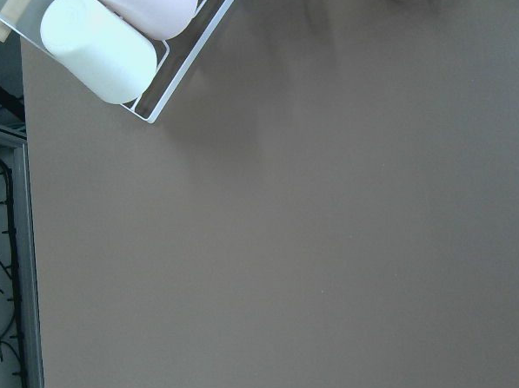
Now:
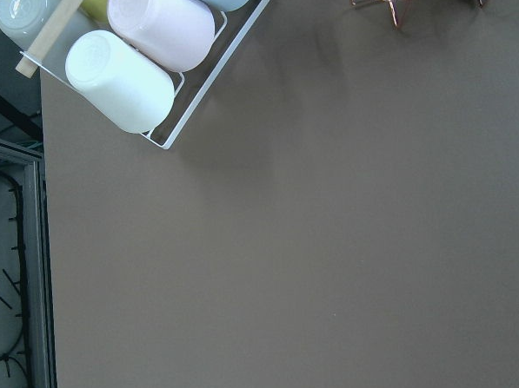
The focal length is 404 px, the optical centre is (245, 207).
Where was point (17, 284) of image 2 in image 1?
[9, 268]
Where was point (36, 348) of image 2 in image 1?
[29, 332]
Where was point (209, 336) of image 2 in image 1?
[196, 312]
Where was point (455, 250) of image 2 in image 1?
[445, 223]
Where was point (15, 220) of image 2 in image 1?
[5, 203]
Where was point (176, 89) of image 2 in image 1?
[160, 60]
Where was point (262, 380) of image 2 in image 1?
[250, 356]
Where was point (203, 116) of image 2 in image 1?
[189, 88]
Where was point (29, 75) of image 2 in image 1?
[2, 39]
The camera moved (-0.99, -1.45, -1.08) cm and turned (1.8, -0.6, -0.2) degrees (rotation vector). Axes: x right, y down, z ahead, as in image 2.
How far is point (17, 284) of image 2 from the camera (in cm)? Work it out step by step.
Match in image 1: (9, 268)
Lens distortion: small
Without the rotation = (9, 268) rotated by (-1.8, 0.6, 0.2) degrees = (13, 280)
Disparity in x = 13 - 17 = -4 px, too small to triangulate
Depth ≈ 136.2 cm
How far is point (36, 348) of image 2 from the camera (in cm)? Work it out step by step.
Match in image 1: (29, 332)
Lens distortion: small
Without the rotation = (29, 332) rotated by (-1.8, 0.6, 0.2) degrees = (32, 345)
Disparity in x = 32 - 36 = -4 px, too small to triangulate
Depth ≈ 132.0 cm
